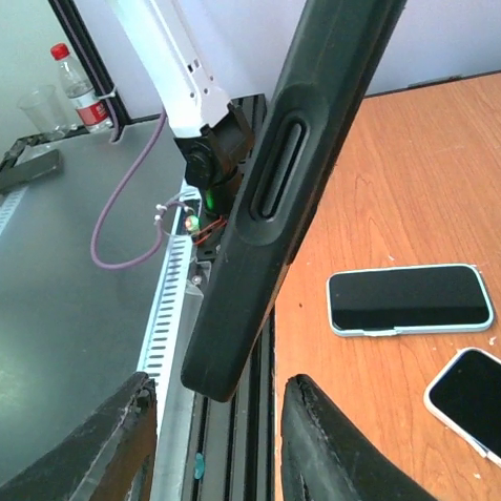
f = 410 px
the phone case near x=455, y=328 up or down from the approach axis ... down
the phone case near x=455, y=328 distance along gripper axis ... 24.6cm
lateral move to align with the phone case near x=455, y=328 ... 22.5cm right
